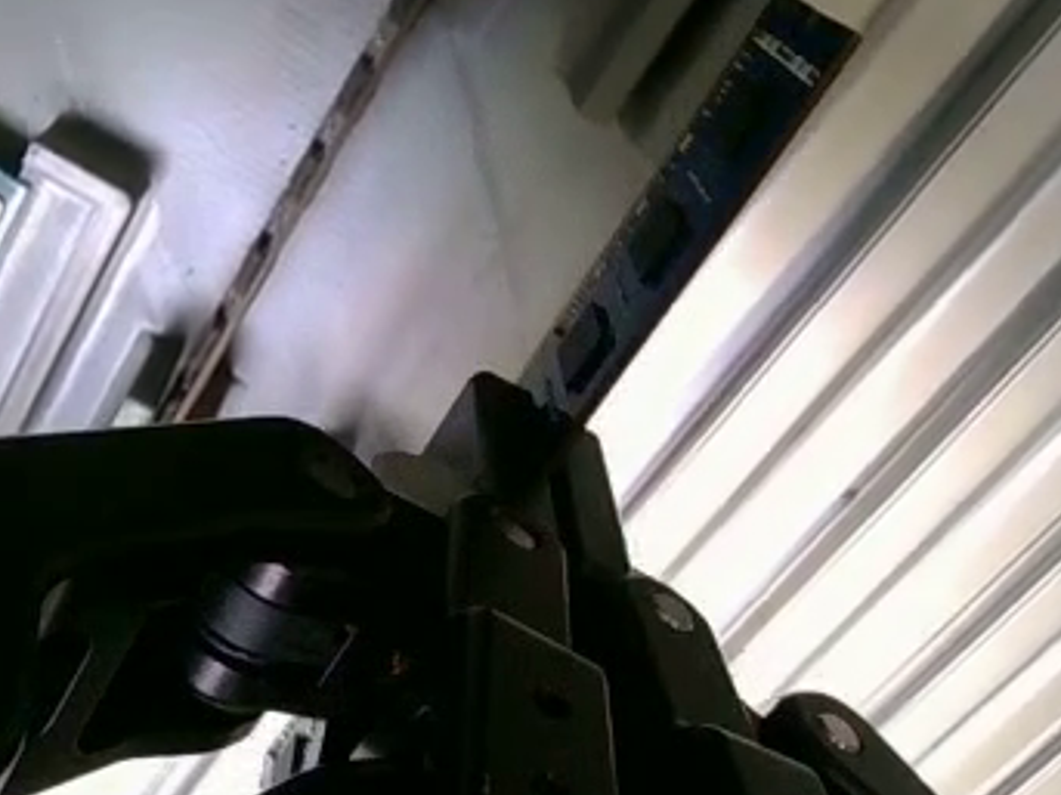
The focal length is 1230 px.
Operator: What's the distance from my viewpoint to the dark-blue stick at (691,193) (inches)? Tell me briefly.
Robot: The distance between the lens and the dark-blue stick at (691,193) is 5.2 in.
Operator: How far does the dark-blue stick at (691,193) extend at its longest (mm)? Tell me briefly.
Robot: The longest side of the dark-blue stick at (691,193) is approximately 52 mm.
